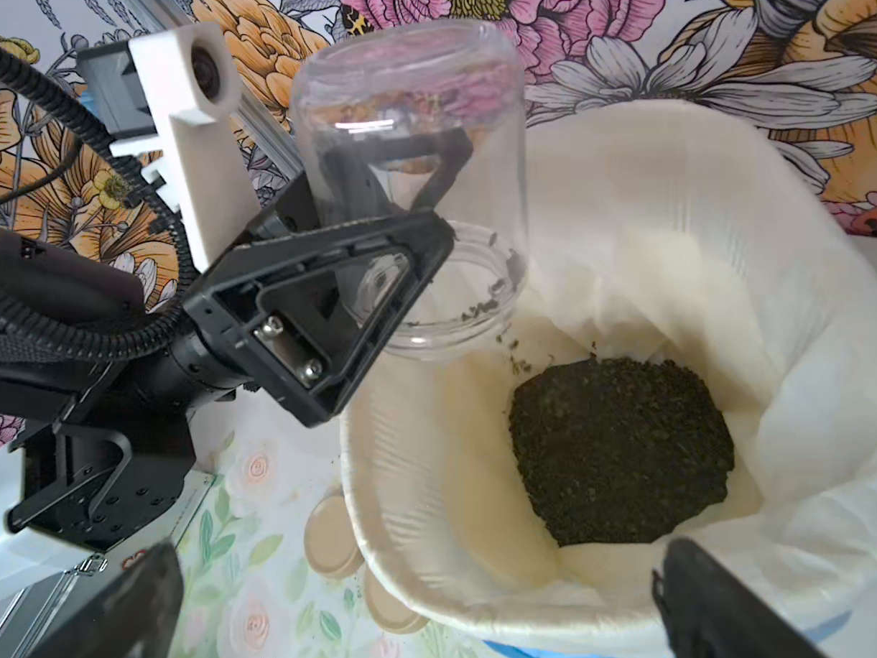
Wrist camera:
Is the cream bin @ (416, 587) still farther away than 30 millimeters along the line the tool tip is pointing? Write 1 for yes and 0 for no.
1
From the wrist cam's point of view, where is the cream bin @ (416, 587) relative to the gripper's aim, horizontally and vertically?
Needs 3 millimeters left and 127 millimeters down to point at the cream bin @ (416, 587).
